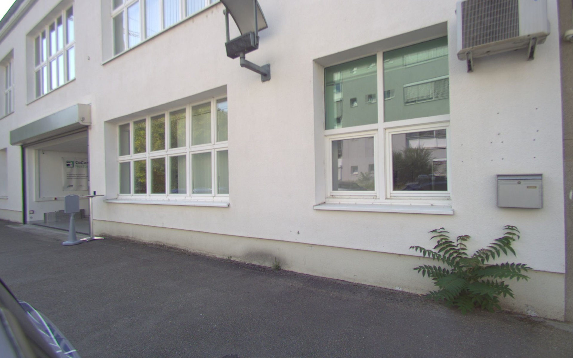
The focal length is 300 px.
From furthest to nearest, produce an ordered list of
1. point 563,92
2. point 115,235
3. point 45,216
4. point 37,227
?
1. point 45,216
2. point 37,227
3. point 115,235
4. point 563,92

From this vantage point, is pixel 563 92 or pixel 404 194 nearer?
pixel 563 92

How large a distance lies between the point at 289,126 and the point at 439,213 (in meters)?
2.35

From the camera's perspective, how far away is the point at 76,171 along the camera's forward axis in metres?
13.8

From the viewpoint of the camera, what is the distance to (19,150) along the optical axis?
12.4 metres

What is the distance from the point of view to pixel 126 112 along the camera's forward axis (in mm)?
7359

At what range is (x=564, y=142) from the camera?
2.77 m

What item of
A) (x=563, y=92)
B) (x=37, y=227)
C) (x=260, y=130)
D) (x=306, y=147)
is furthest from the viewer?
(x=37, y=227)

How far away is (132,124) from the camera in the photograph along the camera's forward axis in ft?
26.0

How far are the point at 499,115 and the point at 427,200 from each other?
1.19 meters

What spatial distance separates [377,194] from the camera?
4131 millimetres

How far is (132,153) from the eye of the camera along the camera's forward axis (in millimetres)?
9293

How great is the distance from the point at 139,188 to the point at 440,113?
9.05 metres

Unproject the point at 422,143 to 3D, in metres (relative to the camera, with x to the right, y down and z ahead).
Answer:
(1.81, -0.43, 3.85)

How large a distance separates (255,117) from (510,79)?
335cm

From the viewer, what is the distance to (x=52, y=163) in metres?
13.1

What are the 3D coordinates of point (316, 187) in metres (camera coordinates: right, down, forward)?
(0.49, 0.14, 4.28)

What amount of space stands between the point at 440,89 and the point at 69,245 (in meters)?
8.18

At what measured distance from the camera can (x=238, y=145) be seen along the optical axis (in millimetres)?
5160

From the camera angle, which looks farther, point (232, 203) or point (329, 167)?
point (232, 203)

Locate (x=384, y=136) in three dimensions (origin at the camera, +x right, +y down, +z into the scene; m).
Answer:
(1.38, -0.54, 4.02)

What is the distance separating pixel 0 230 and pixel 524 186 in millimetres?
15426

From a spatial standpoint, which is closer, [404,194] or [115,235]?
[404,194]
